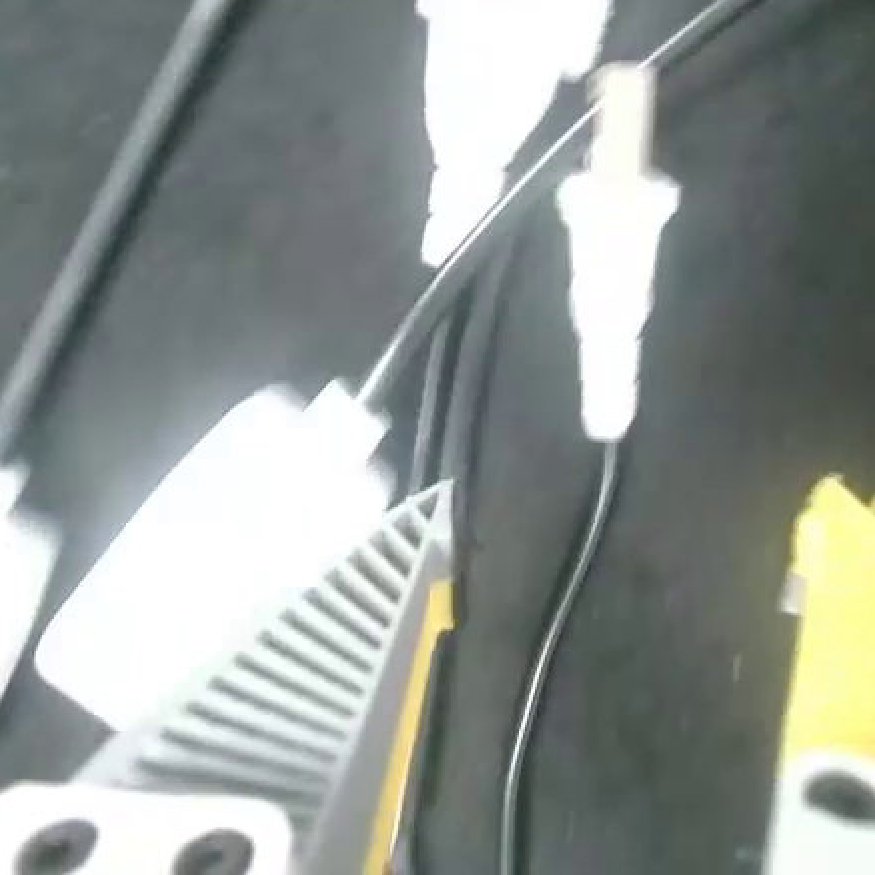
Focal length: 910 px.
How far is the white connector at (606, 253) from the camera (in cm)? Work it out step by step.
True size ≈ 4.7 cm
Opposite edges: (581, 376), (644, 69)
Size in the image = √((644 - 581)² + (376 - 69)²) = 313 px
Depth = focal length · true size / size in the image = 910 · 4.7 / 313 = 13.7 cm
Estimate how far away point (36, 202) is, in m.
0.141
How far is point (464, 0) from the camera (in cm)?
12.9
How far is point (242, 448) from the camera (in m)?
0.131
